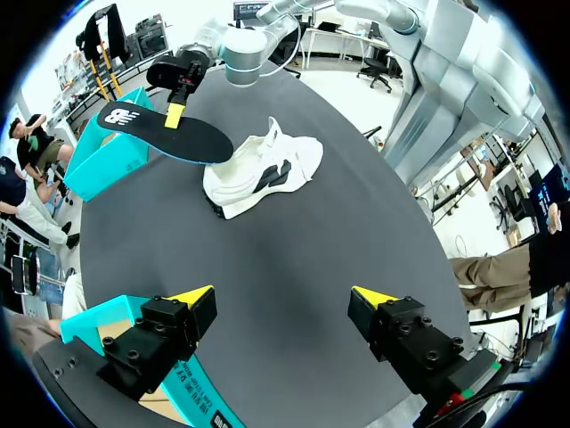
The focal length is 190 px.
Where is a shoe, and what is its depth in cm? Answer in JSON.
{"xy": [276, 162], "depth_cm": 34.9}
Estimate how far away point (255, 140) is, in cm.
33.6
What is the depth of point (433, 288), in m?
0.342
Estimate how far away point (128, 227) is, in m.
0.356
